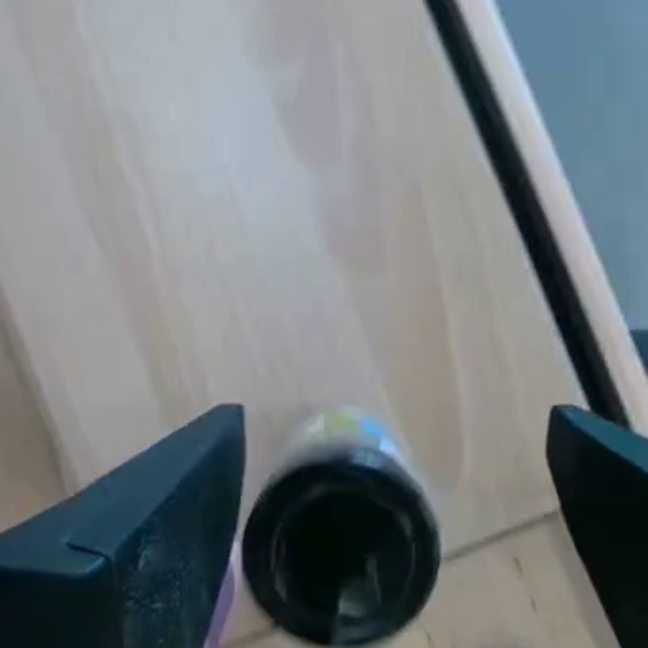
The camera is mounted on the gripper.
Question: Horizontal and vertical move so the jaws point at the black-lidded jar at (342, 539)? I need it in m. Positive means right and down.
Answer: [-0.011, 0.037]

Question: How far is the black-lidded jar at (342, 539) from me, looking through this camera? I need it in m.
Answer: 0.136

